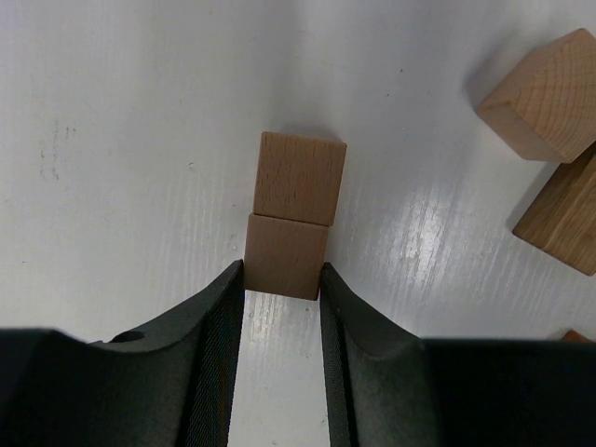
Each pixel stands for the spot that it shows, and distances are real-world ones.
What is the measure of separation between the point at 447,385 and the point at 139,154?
161mm

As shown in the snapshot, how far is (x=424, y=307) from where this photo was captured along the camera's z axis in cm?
16.5

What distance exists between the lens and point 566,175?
13.9cm

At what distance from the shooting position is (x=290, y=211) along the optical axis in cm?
13.0

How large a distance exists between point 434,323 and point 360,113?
10.0cm

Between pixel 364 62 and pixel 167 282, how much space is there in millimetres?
132

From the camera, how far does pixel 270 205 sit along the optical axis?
13.0 centimetres

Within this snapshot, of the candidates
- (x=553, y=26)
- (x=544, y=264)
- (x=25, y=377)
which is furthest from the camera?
(x=544, y=264)

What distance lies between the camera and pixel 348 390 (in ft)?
0.22

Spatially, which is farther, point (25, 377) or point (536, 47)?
point (536, 47)

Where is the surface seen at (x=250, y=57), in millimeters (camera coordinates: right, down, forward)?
(-19, -69, 147)

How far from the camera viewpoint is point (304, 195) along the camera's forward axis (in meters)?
0.13

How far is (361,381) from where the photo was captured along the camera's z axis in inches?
2.01

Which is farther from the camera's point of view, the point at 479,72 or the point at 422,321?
the point at 422,321

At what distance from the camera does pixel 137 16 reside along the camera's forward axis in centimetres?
14.8

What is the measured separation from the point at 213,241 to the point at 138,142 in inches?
2.16

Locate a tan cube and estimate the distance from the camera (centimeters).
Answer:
[287,256], 13.3 centimeters

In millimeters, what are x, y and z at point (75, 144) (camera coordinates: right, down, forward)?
(-100, -37, 163)
